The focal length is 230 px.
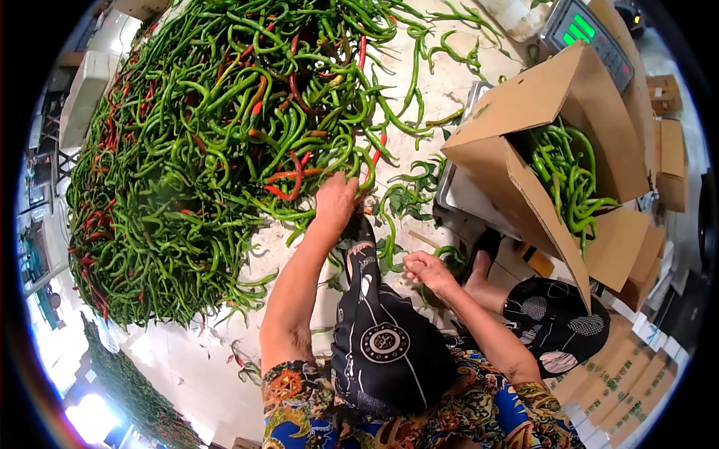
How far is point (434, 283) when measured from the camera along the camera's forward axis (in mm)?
423

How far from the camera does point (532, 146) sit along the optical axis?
27.6 cm

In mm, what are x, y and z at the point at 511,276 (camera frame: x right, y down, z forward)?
(484, 166, 642)

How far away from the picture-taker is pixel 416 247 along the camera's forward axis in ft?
1.993

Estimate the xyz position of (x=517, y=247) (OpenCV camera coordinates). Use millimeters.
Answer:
(459, 63, 586)

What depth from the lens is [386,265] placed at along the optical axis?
2.025 ft

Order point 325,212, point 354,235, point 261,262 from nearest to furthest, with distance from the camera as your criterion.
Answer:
point 325,212, point 354,235, point 261,262

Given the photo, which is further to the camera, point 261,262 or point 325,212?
point 261,262

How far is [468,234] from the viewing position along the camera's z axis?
0.606 meters

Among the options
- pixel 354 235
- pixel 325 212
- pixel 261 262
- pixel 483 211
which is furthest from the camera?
pixel 261 262

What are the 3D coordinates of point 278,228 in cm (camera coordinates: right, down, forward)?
(-23.7, 0.6, 59.1)

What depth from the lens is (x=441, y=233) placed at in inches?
23.52

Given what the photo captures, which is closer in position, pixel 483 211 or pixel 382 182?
pixel 483 211

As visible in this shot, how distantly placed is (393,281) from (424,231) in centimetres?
16.6

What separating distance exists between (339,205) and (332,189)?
0.038 m

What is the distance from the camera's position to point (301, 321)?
1.066ft

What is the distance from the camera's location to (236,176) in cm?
49.3

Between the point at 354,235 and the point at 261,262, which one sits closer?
the point at 354,235

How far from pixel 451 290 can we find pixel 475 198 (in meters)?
0.224

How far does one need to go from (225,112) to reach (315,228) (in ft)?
1.094

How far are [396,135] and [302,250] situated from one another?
35.6 cm

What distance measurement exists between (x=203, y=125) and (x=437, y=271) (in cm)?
59.3

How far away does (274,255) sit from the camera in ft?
2.019
